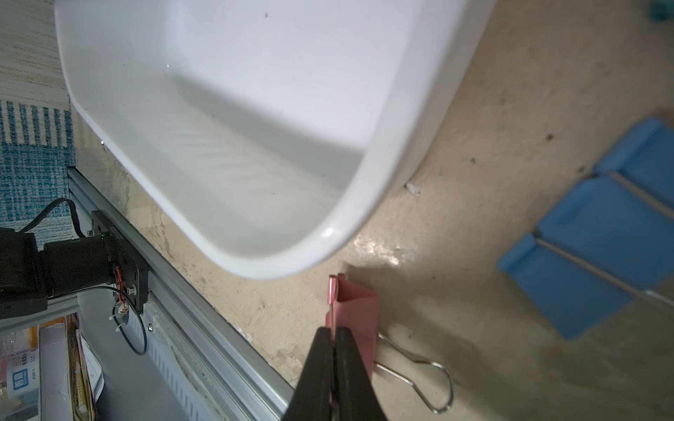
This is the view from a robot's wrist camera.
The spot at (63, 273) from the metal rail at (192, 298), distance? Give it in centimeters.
18 centimeters.
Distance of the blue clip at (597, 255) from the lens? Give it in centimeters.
6 centimeters.
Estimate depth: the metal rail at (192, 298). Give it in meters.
0.23 meters.
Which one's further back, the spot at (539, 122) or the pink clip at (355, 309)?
The pink clip at (355, 309).
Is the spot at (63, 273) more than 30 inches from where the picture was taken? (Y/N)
N.
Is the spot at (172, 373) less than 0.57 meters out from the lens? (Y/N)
Y.
